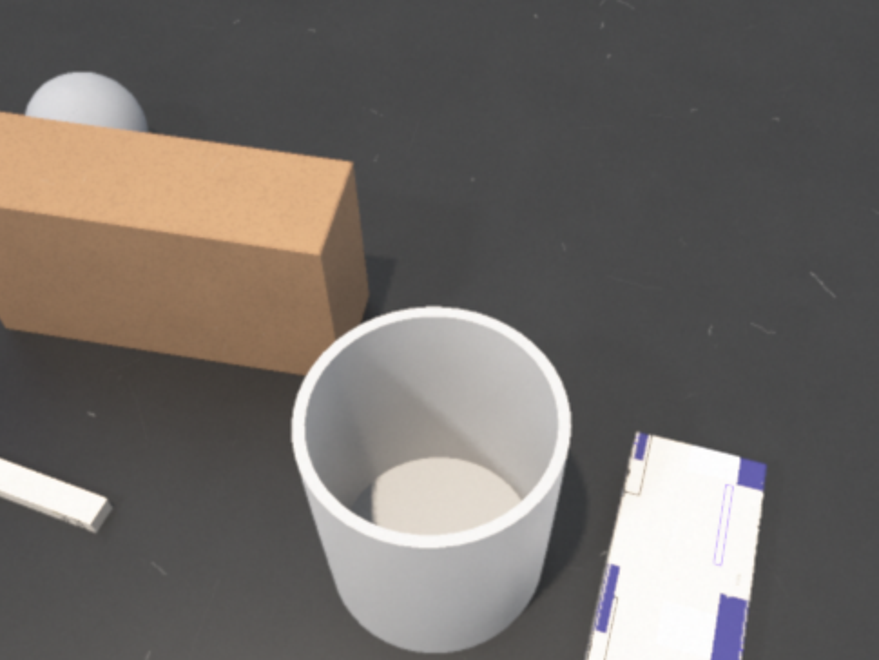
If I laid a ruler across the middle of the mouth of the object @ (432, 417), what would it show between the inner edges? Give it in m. 0.081 m.
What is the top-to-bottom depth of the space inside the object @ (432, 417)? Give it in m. 0.099 m.
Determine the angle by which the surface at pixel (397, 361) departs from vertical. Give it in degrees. 0 degrees.
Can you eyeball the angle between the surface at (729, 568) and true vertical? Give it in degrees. 90 degrees.
